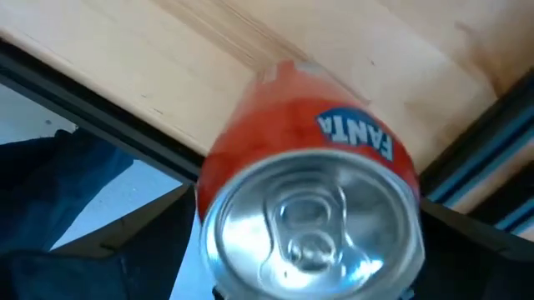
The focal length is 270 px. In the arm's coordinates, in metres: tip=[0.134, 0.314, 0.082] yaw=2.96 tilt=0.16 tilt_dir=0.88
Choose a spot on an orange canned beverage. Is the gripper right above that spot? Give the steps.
Orange canned beverage: at (309, 192)
Spot straight below the gripper: (292, 197)
Offset right in the image ≈ 0.003 m
Offset up in the image ≈ 0.026 m
Image right, in the arm's axes = (cos(yaw), sin(yaw)) = (cos(2.96), sin(2.96)) = (-0.984, 0.181)
Image up, in the arm's axes = (-sin(yaw), cos(yaw)) = (-0.181, -0.984)
Move = offset right · image right + offset up · image up = 0.003 · (-0.984, 0.181) + 0.026 · (-0.181, -0.984) = (-0.008, -0.025) m
Goal = tip + move = (0.134, 0.314) + (-0.008, -0.025) = (0.126, 0.289) m
Distance to move = √((-0.008)² + (-0.025)²) = 0.026 m
Lined up (within 0.02 m)? 0.026 ≥ 0.02, so no
